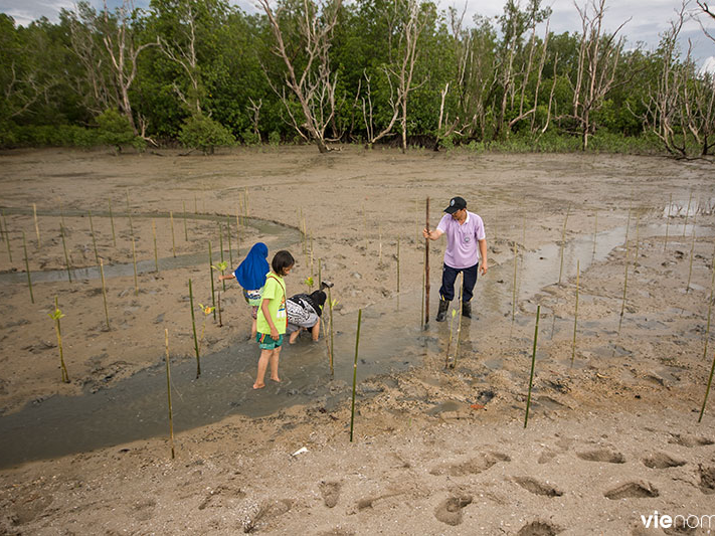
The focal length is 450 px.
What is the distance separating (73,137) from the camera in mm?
23710

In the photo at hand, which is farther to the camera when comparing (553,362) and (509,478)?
(553,362)

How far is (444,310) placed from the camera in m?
5.51

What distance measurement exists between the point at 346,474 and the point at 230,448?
3.14 ft

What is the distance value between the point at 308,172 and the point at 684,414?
47.3 ft

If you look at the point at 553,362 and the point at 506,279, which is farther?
the point at 506,279

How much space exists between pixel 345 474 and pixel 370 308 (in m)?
3.04

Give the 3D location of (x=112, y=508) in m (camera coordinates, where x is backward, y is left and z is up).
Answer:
(-2.67, 1.43, -1.40)

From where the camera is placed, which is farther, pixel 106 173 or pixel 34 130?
pixel 34 130

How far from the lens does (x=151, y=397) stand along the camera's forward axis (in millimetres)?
4056

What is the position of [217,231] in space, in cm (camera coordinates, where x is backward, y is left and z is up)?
(-882, 269, 70)

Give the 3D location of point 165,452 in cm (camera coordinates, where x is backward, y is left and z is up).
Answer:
(-332, 139, -133)

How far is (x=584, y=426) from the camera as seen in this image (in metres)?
3.35

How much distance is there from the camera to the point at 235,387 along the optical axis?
4183mm

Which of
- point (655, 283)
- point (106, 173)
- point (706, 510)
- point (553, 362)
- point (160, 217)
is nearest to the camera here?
point (706, 510)

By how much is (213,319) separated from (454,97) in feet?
71.1

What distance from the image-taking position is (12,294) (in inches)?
231

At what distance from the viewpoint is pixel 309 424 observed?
3572 mm

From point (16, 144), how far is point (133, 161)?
8983 mm

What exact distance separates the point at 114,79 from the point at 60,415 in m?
27.3

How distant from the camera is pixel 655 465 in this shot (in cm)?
284

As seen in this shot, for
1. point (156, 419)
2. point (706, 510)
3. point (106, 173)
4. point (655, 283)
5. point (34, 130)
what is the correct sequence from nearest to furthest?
1. point (706, 510)
2. point (156, 419)
3. point (655, 283)
4. point (106, 173)
5. point (34, 130)

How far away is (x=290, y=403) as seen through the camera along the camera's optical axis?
12.9 ft
